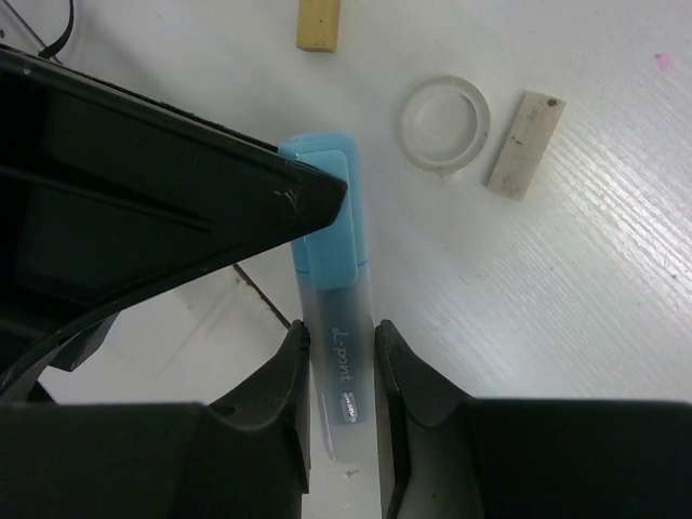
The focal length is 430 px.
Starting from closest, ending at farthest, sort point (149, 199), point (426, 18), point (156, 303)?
point (149, 199) → point (426, 18) → point (156, 303)

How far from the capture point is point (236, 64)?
0.921 feet

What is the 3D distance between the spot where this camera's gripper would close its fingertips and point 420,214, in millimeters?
127

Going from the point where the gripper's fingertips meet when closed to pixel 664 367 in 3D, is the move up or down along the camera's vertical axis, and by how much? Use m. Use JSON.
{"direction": "down", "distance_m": 0.033}

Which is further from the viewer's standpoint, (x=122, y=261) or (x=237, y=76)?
(x=237, y=76)

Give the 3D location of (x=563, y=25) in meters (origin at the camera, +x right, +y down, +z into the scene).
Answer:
(0.106, -0.119, 0.210)

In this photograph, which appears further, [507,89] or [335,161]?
[507,89]

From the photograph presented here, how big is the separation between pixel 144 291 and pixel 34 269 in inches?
1.08

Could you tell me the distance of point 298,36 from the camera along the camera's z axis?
9.80 inches

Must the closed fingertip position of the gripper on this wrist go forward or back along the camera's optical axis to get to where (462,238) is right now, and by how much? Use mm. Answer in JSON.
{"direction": "forward", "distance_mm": 102}

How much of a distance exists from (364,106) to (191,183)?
17.4 cm

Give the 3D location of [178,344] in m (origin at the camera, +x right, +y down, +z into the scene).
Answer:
(-0.142, 0.068, 0.349)

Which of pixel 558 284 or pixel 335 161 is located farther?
pixel 558 284

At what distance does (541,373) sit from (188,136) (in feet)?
0.761

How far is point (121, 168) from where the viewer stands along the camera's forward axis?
10.2 centimetres

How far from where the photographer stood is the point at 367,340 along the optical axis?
138mm

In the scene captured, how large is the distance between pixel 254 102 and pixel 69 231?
0.203m

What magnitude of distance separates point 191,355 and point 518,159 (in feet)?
0.927

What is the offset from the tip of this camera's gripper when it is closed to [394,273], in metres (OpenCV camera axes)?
(0.029, -0.017, 0.122)

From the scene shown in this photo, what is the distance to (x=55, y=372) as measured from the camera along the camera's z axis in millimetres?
421

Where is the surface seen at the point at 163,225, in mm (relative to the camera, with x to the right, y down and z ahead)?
(-47, -9, 107)

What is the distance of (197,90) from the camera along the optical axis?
296mm

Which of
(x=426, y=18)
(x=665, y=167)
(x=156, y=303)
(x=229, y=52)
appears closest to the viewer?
(x=665, y=167)

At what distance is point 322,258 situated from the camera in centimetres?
12.3

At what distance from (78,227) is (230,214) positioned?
3.7 cm

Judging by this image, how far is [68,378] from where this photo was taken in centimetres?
41.6

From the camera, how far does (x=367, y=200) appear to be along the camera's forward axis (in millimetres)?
267
